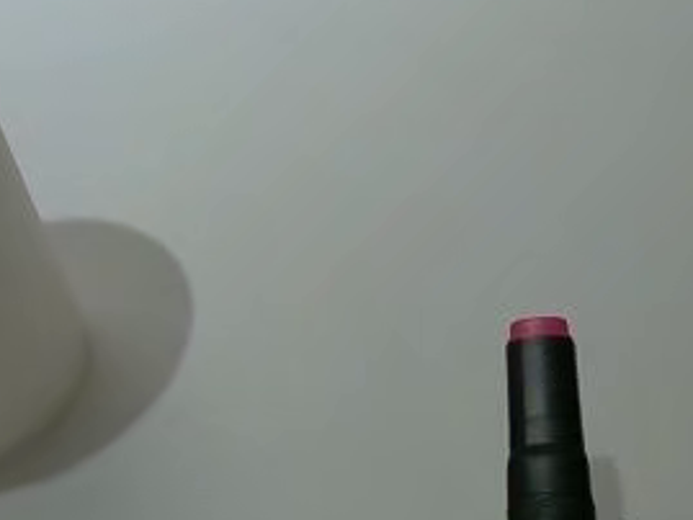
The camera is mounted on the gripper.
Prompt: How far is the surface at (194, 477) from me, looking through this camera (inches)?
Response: 9.9

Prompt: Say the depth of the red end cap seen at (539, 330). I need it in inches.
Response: 6.9

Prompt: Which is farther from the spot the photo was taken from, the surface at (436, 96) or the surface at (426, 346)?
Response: surface at (436, 96)

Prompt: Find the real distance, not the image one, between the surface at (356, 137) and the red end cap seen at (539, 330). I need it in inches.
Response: 5.6

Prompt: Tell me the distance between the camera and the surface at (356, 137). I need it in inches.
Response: 12.1

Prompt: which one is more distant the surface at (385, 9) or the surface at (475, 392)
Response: surface at (385, 9)

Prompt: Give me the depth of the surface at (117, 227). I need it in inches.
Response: 11.9

